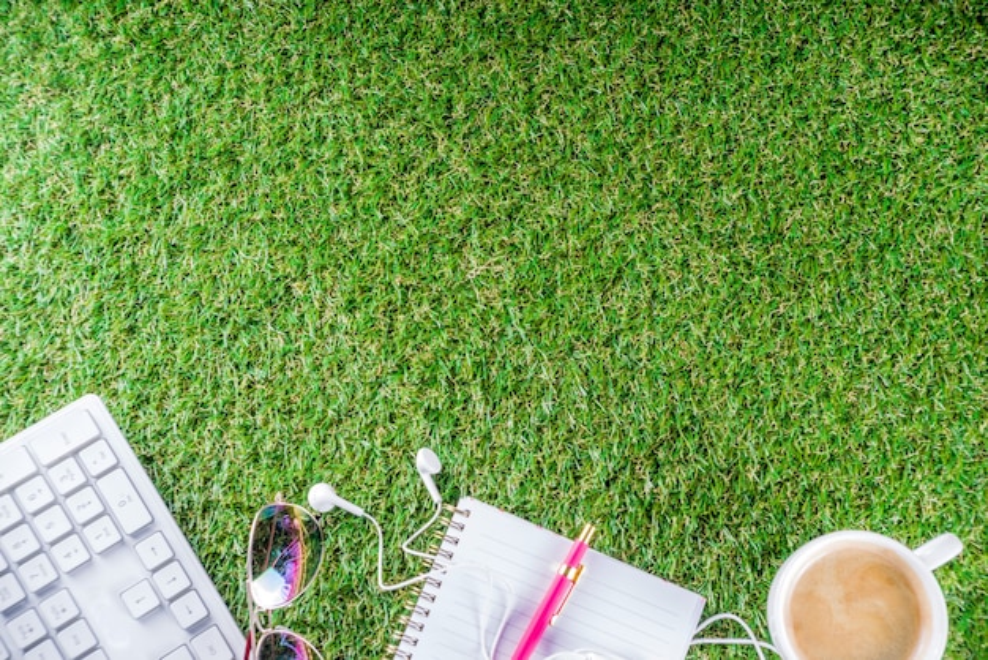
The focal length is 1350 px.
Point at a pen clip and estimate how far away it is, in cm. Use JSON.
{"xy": [572, 580], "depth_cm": 67.9}
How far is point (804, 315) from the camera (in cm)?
75.4
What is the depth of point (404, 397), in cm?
74.8
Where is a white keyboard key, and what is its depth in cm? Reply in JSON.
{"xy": [65, 436], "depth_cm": 66.9}
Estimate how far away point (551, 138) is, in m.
0.772
